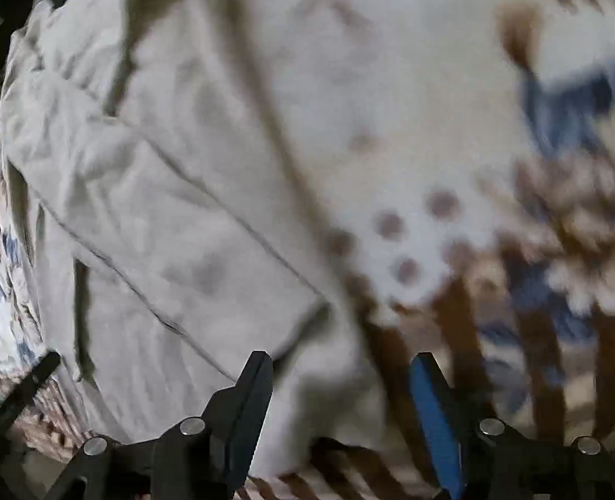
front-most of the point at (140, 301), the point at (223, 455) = the point at (223, 455)
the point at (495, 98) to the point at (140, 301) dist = 0.214 m
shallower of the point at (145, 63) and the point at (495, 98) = the point at (495, 98)
